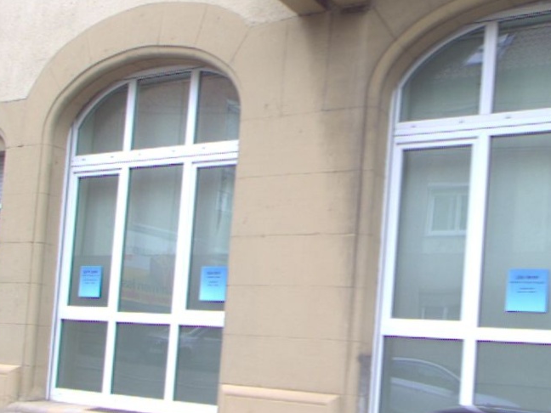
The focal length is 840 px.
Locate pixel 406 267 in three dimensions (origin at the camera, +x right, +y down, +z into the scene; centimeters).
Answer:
(108, 48, 684)

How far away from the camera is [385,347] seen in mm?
6485

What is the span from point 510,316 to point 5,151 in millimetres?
5806

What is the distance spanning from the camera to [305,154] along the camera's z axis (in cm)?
691

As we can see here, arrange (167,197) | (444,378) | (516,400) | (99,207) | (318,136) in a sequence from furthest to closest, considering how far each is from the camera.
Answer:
(99,207) → (167,197) → (318,136) → (444,378) → (516,400)

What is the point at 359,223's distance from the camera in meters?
6.48

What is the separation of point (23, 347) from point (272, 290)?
3077 millimetres

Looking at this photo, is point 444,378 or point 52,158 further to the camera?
point 52,158

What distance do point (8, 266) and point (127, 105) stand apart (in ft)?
6.60

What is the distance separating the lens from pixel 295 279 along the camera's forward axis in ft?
22.1

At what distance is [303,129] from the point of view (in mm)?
6983

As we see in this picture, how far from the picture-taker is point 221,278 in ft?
25.0

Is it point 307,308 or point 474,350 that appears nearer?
point 474,350

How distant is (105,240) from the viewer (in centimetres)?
896

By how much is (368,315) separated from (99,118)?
4136mm

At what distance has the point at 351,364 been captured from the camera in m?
6.31

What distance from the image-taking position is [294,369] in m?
6.57

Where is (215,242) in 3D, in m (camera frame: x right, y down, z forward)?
(-0.55, 0.34, 8.06)

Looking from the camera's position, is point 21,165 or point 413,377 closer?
point 413,377

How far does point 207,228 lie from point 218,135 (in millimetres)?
855

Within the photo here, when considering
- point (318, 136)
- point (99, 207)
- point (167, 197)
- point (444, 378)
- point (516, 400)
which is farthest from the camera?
point (99, 207)

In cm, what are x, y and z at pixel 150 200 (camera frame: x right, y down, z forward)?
(-124, -3, 866)

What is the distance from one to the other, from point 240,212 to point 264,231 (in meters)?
0.32
